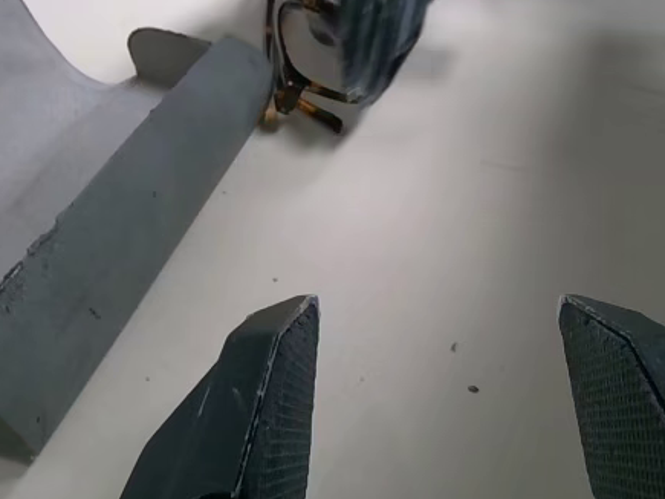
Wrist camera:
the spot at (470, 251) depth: 19 cm
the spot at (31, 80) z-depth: 24 cm
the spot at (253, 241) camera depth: 20 cm
